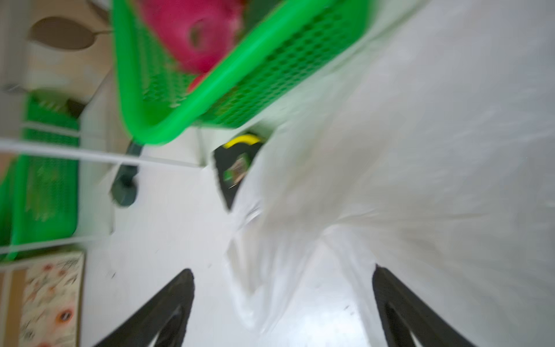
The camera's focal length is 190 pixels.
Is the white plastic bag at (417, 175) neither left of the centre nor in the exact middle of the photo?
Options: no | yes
yes

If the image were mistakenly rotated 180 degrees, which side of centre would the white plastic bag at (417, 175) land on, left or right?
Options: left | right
left

